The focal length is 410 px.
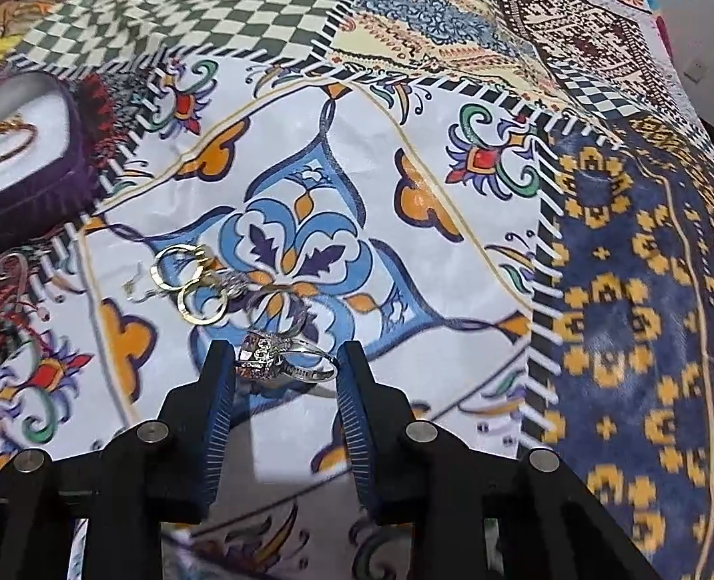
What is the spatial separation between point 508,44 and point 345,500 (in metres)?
0.316

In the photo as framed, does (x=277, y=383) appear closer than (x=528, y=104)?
Yes

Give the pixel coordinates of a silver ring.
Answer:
[287, 355]

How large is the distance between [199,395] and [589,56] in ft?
1.648

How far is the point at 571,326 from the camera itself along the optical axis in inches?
5.20

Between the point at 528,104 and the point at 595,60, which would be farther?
the point at 595,60

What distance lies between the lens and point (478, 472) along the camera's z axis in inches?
2.80

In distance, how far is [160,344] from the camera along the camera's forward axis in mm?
135

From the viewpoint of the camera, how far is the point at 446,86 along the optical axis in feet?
0.556

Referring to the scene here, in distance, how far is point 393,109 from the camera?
16.3 centimetres

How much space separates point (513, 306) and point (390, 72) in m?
0.121

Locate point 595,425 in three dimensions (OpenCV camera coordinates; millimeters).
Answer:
(77, 43, 110)

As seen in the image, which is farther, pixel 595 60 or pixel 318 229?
pixel 595 60

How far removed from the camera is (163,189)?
0.163m

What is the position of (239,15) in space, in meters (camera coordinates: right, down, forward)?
(-0.061, -0.156, 0.190)

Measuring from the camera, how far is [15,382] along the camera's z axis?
117mm

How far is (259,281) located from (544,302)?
4.29 inches

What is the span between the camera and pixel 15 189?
4.87 inches
